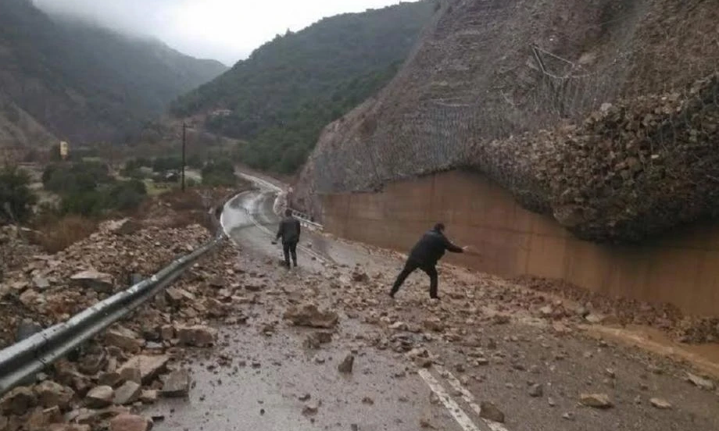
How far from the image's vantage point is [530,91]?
1789 cm

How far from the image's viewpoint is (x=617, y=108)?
11.4m

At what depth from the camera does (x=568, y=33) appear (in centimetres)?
2098

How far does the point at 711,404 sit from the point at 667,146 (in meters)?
4.56

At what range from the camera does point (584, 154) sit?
1230 cm

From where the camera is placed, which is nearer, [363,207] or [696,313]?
[696,313]

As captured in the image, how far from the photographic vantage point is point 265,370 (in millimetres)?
6711

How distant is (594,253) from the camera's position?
41.8 feet

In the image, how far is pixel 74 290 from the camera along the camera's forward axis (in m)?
8.17

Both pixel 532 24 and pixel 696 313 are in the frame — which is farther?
pixel 532 24

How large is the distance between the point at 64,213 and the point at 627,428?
26.7m

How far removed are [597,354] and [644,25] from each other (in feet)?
29.1

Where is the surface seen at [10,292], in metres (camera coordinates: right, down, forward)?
(-3.96, 0.87, 7.79)

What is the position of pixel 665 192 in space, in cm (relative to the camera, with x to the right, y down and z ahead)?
(454, -34, 1011)

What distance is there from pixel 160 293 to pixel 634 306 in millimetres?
7388

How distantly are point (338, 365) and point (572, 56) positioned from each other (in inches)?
624

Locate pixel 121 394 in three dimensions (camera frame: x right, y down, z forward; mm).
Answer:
(-1817, 1370, 5235)

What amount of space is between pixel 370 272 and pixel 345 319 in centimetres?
796

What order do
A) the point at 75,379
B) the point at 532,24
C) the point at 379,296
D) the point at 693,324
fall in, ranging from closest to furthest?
the point at 75,379 < the point at 693,324 < the point at 379,296 < the point at 532,24

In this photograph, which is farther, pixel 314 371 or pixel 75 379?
pixel 314 371

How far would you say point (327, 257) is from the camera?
71.4 feet

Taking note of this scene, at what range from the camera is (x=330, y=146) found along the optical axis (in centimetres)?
4801

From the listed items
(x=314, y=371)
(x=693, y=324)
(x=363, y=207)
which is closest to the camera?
(x=314, y=371)
